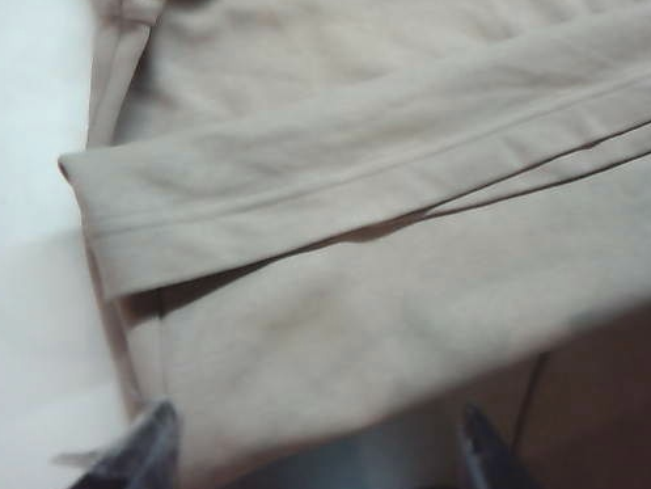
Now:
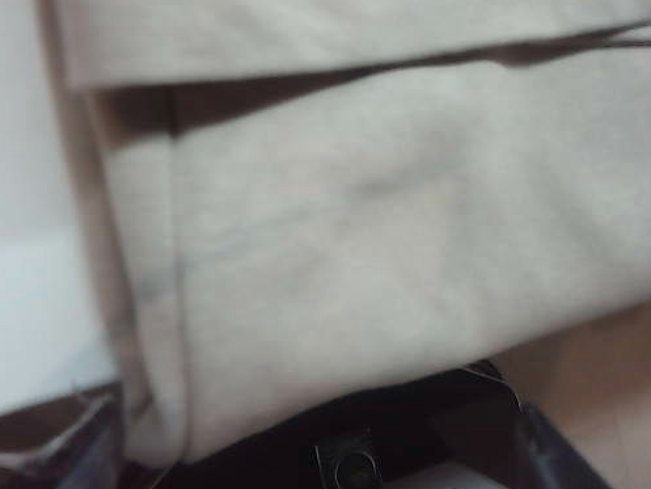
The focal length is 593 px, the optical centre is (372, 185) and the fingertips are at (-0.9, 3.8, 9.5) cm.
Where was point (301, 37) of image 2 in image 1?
[223, 251]
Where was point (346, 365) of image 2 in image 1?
[270, 431]
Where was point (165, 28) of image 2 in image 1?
[148, 262]
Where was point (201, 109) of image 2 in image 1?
[175, 298]
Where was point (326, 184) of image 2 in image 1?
[245, 328]
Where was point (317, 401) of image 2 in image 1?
[254, 456]
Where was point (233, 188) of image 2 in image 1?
[192, 337]
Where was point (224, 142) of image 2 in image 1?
[187, 313]
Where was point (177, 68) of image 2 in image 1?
[156, 280]
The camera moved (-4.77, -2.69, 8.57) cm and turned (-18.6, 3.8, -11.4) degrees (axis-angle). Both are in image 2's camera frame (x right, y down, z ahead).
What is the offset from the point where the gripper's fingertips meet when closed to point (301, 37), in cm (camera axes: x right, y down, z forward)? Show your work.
Same point in image 1: (223, 251)
Lens distortion: small
Without the rotation = (223, 251) rotated by (18.6, -3.8, 11.4) degrees = (185, 20)
Shift in x = 185 - 301 = -116 px
Pixels from centre = 185 - 372 = -187 px
Depth = (focal length × move right - pixels from centre × move ahead) / shift = (593 × (-4.77) - (-187) × 8.57) / (-116) = (-2828.61 - (-1602.59)) / (-116) = -1226.02 / (-116) = 10.6 cm
Right of the camera = (x - centre x) × depth / focal length = (301 - 372) × 10.6 / 593 = -1.3 cm
Down from the camera = (y - centre y) × depth / focal length = (37 - 185) × 10.6 / 593 = -2.6 cm
Offset = (right, down, depth) - fingertips = (-1.3, -2.6, 10.6) - (-0.9, 3.8, 9.5) = (-0.4, -6.4, 1.1) cm
If I closed now, would that point be between the fingertips? no
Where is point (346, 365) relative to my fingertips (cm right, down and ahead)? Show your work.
Same point in image 1: (270, 431)
Lens distortion: small
Without the rotation = (270, 431) rotated by (18.6, -3.8, 11.4) degrees = (212, 202)
Shift in y = 202 - 365 = -163 px
Pixels from centre = 202 - 185 = 17 px
Depth = (focal length × move down - pixels from centre × move ahead) / shift = (593 × (-2.69) - 17 × 8.57) / (-163) = (-1595.17 - 145.69) / (-163) = -1740.86 / (-163) = 10.7 cm
Right of the camera = (x - centre x) × depth / focal length = (346 - 372) × 10.7 / 593 = -0.5 cm
Down from the camera = (y - centre y) × depth / focal length = (365 - 185) × 10.7 / 593 = 3.2 cm
Offset = (right, down, depth) - fingertips = (-0.5, 3.2, 10.7) - (-0.9, 3.8, 9.5) = (0.4, -0.6, 1.2) cm
If I closed now, would that point be between the fingertips? maybe
